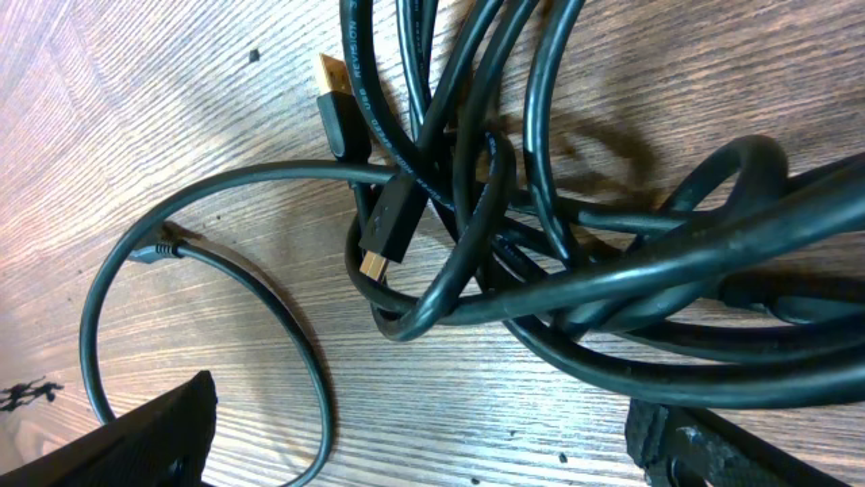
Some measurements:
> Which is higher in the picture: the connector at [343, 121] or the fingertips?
In the picture, the connector at [343, 121] appears higher than the fingertips.
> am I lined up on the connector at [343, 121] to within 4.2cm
no
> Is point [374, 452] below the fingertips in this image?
Yes.
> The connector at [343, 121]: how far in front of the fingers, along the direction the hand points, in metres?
The connector at [343, 121]: 0.064m.
